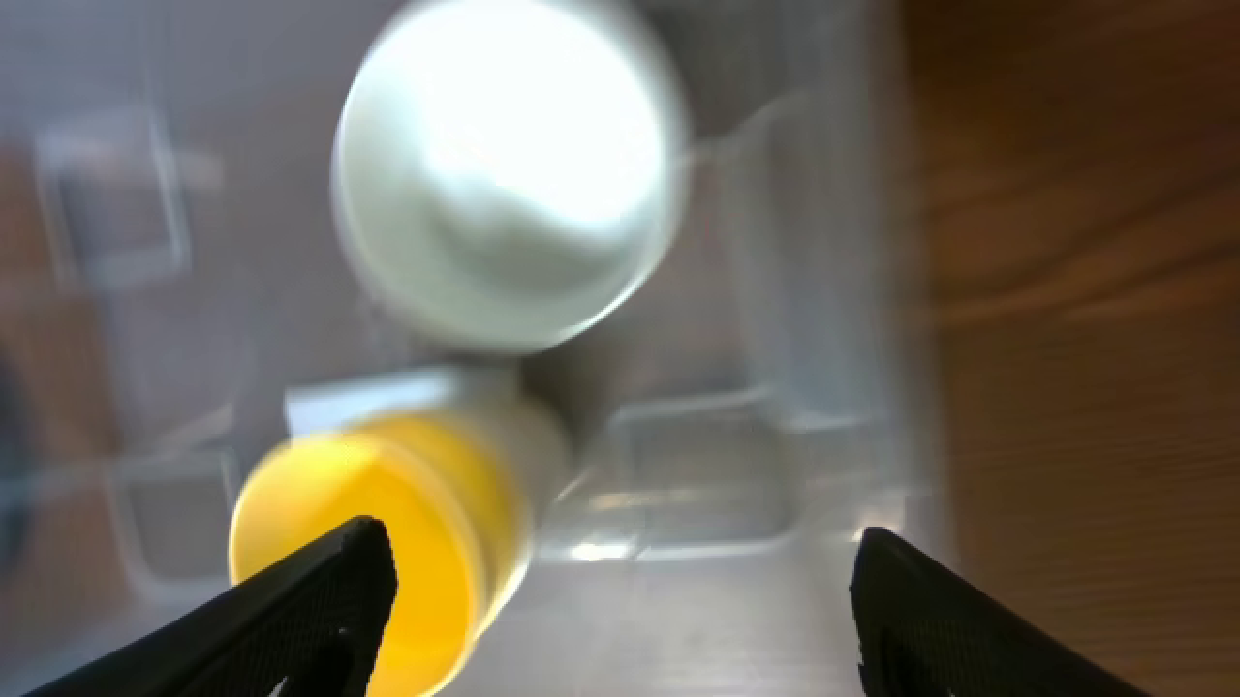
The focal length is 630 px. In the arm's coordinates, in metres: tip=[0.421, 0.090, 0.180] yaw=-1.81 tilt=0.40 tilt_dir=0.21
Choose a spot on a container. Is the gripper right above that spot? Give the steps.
Container: at (739, 395)
Spot straight below the gripper: (693, 395)
Error right in the image ≈ 0.019 m
Error up in the image ≈ 0.001 m
Image right, in the arm's axes = (cos(yaw), sin(yaw)) = (cos(-1.81), sin(-1.81)) = (-0.237, -0.972)
Image up, in the arm's axes = (-sin(yaw), cos(yaw)) = (0.972, -0.237)
Move = error right × image right + error up × image up = 0.019 × (-0.237, -0.972) + 0.001 × (0.972, -0.237) = (-0.004, -0.019) m
New position = tip + move = (0.421, 0.090) + (-0.004, -0.019) = (0.417, 0.071) m
Length of the move = √((-0.004)² + (-0.019)²) = 0.019 m
Lined up (within 0.02 m)? 0.019 < 0.02, so yes
